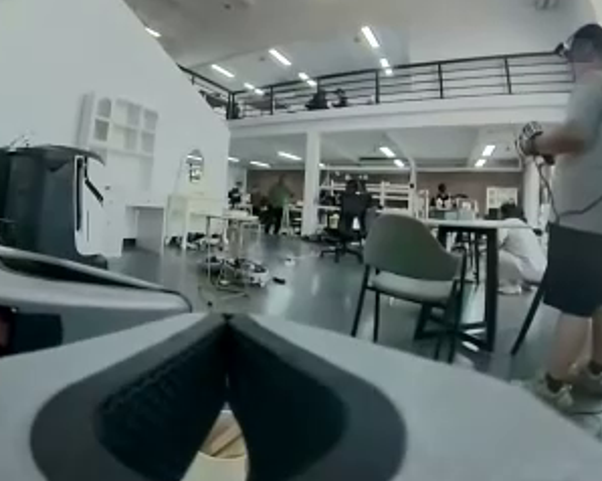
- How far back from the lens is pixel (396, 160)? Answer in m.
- ~7.572 m
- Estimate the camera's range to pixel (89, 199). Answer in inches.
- ~75.4 in
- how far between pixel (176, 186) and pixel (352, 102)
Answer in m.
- ~4.568 m
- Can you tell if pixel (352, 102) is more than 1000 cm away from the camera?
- No
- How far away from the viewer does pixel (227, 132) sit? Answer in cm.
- ~528.9 cm
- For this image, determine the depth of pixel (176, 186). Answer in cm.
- ~415.9 cm
